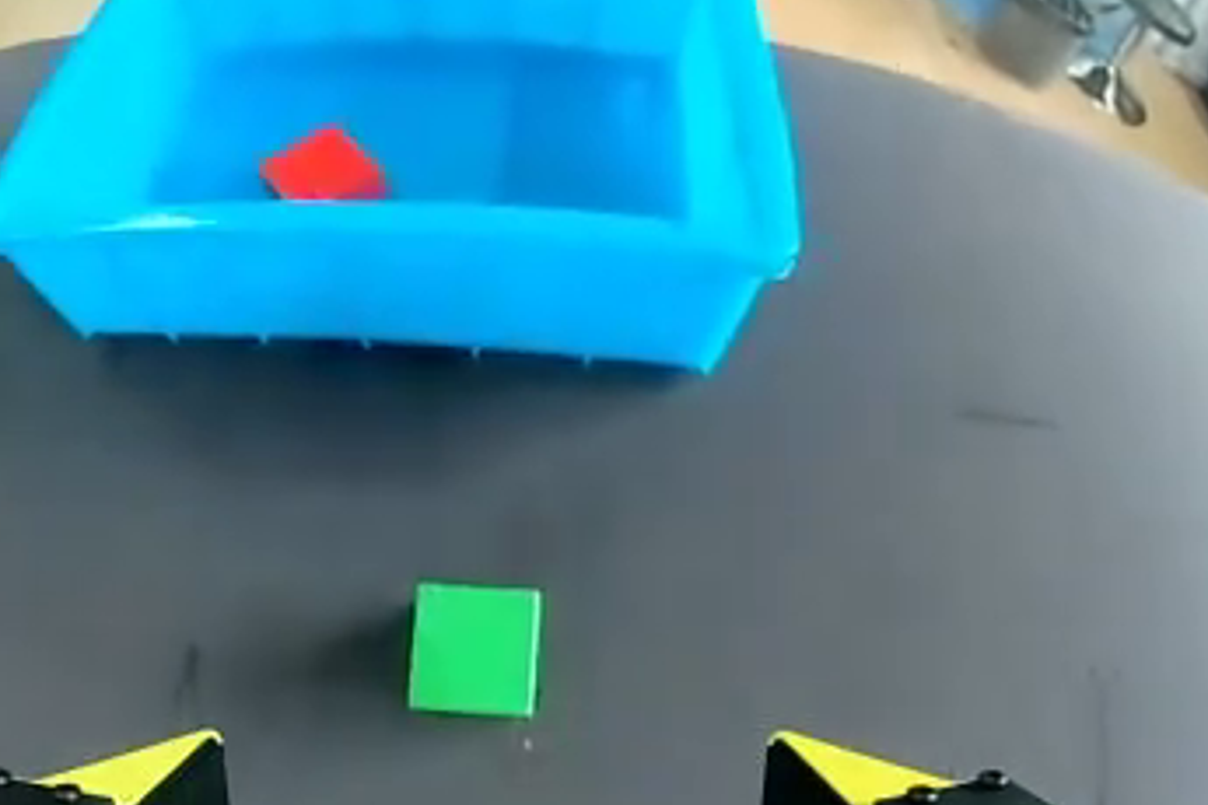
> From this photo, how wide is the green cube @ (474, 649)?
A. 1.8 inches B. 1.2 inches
B. 1.2 inches
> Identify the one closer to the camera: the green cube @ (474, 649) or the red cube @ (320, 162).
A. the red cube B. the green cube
B. the green cube
